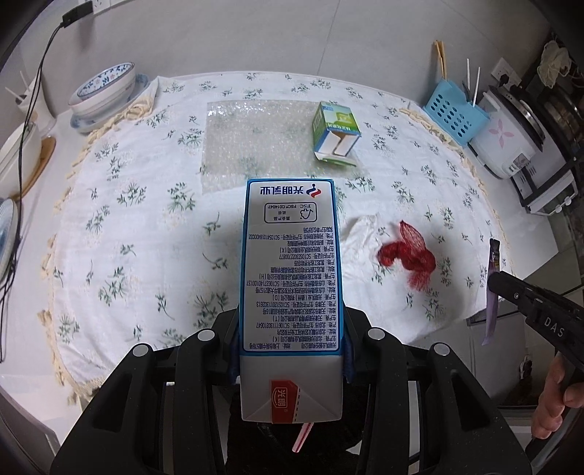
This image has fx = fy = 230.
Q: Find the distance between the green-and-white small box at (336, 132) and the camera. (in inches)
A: It's 10.5 inches away.
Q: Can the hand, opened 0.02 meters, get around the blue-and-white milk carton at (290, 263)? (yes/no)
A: no
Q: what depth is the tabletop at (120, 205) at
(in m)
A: Close to 0.233 meters.
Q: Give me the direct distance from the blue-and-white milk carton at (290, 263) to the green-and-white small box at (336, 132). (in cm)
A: approx 24.0 centimeters
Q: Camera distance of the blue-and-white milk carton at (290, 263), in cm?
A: About 9.1 centimeters.
